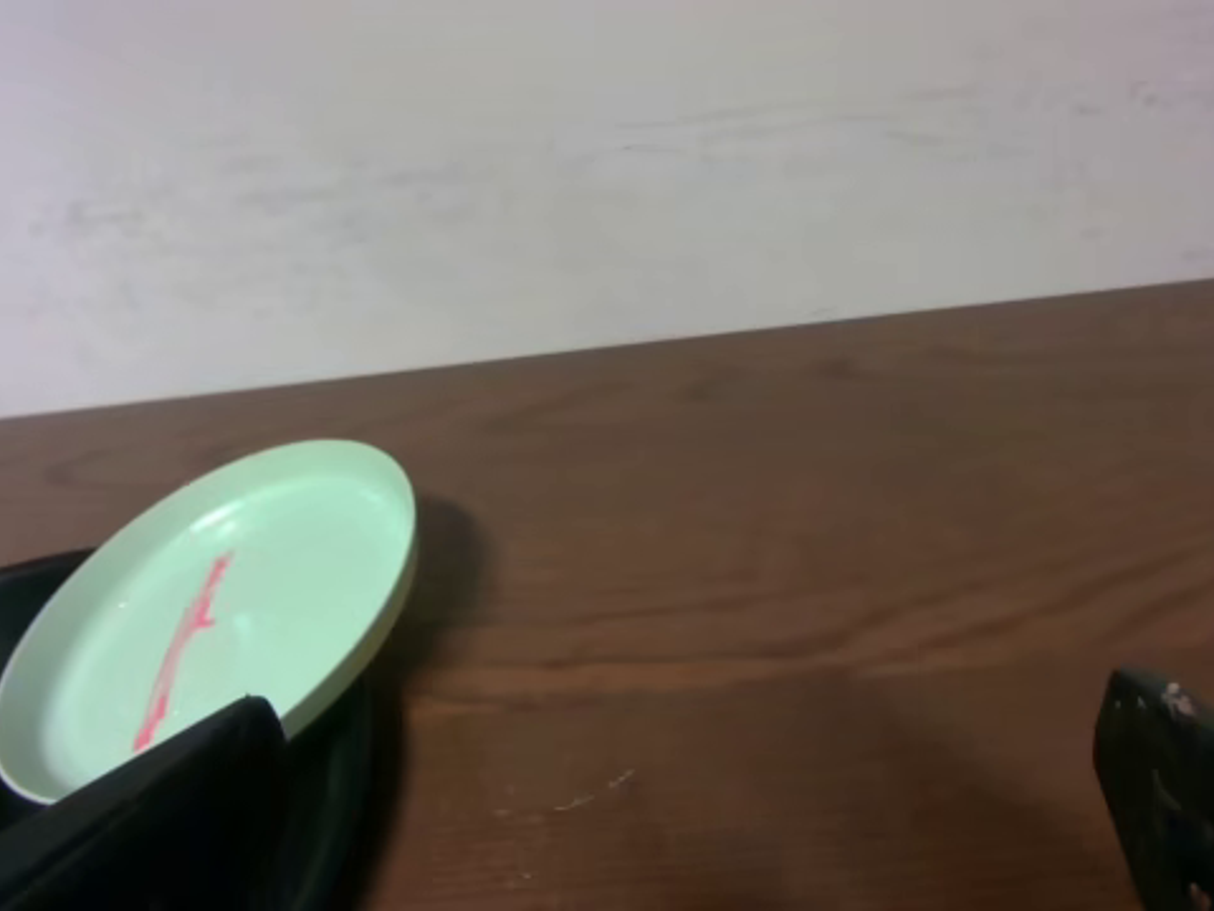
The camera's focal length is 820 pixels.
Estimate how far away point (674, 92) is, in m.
0.540
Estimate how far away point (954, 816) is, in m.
0.265
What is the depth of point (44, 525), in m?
0.494
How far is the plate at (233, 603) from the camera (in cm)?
35.5
